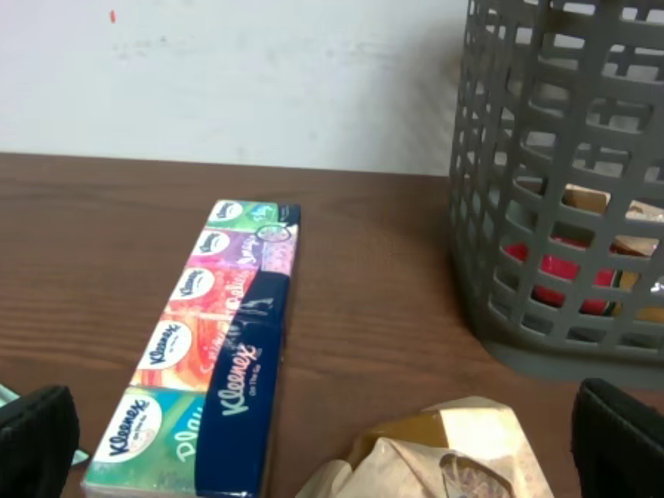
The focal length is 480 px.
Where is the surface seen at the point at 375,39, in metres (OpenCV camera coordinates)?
(0.048, -0.234, 0.536)

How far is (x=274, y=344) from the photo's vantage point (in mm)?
268

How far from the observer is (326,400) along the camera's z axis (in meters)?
0.31

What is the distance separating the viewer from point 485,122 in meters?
0.32

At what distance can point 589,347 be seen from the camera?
0.31 metres

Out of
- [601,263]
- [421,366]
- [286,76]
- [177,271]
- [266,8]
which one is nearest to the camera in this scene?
[601,263]

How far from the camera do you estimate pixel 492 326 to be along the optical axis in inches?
13.35

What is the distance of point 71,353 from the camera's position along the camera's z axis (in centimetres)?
31.7

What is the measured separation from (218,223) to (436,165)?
1.115 ft

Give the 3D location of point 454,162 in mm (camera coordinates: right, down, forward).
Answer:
(104, -74, 417)

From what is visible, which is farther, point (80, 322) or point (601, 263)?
point (80, 322)

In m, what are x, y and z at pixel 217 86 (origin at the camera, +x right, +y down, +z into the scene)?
(-0.136, -0.191, 0.556)

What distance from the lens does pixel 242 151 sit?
0.60 metres

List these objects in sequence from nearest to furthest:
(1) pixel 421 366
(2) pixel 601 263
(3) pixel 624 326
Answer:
(2) pixel 601 263 → (3) pixel 624 326 → (1) pixel 421 366

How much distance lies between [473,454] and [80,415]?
0.23 meters

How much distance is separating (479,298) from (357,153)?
1.017 feet

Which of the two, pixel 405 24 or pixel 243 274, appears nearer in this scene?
pixel 243 274

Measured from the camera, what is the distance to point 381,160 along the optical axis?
2.015 ft

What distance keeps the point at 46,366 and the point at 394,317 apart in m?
0.25

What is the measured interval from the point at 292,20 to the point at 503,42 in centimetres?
31.3

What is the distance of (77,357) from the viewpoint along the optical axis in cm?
31.5

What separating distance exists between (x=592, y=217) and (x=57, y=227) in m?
0.44

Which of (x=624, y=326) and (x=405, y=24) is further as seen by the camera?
(x=405, y=24)
